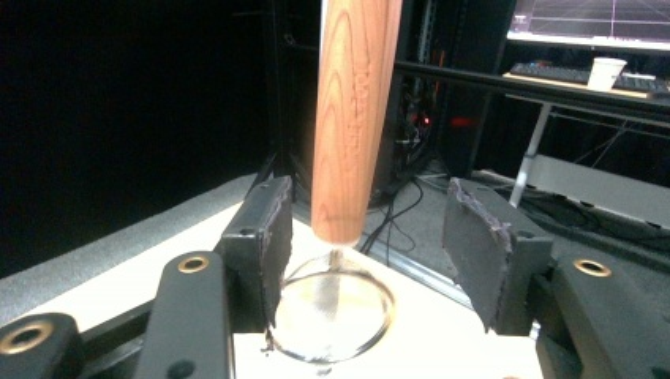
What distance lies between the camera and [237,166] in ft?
5.860

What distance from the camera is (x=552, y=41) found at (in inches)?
47.03

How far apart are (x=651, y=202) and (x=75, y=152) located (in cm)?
203.4

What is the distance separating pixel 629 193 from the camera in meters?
1.251

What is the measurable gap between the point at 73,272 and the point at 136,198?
0.348 m

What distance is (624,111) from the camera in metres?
0.774

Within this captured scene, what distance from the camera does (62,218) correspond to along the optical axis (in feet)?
4.040

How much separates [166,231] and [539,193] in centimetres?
187.1

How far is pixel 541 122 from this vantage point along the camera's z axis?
133.2cm

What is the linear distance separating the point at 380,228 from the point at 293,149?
0.575 meters

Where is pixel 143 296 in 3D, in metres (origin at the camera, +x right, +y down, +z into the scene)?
(-0.273, 0.151, 0.488)

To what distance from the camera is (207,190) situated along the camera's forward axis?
5.549 feet

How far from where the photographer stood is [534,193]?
1825mm

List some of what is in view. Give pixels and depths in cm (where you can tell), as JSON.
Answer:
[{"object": "monitor", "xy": [590, 21], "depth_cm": 111.2}, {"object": "handle", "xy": [356, 111]}]

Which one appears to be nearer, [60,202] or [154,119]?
[60,202]

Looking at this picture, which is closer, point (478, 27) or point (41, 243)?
point (41, 243)

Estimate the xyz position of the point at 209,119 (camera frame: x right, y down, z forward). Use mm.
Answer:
(-558, -321, 1539)

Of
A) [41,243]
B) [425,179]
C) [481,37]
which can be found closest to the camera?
[41,243]
